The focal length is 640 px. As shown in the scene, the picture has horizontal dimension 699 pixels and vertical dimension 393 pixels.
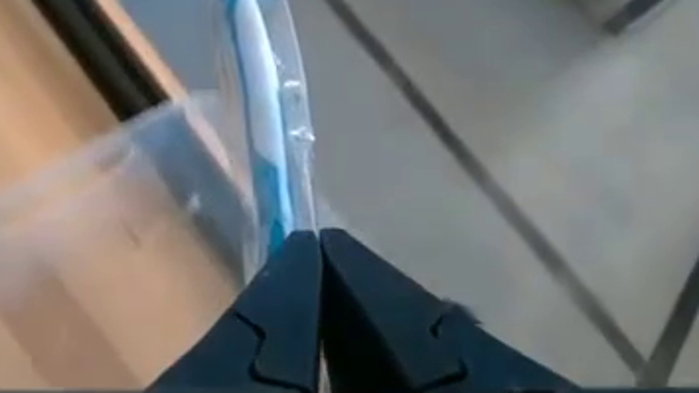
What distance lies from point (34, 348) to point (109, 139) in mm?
104

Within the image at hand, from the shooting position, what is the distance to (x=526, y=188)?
1.94 m

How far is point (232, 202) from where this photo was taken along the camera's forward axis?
30.0cm

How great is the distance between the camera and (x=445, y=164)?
178.6 cm

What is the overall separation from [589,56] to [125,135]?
2497mm

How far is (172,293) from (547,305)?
5.264ft

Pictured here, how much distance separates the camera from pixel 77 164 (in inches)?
11.12

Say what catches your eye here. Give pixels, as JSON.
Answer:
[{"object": "wrapped toothbrush", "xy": [263, 111]}]

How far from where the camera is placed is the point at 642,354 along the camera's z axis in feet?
6.17

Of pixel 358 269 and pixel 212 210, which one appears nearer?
pixel 358 269

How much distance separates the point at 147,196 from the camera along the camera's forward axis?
0.969 ft

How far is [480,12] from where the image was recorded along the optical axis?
2.25m

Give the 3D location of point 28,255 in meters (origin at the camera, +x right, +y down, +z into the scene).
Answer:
(-0.133, 0.025, 0.253)

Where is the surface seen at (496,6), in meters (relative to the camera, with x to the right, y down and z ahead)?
(0.520, -0.683, 2.333)

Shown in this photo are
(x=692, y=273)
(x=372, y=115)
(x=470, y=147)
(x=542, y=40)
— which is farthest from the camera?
(x=542, y=40)

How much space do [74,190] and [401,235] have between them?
1.33 meters

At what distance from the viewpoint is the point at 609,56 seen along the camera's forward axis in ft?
8.58

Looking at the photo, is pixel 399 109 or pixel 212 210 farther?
pixel 399 109
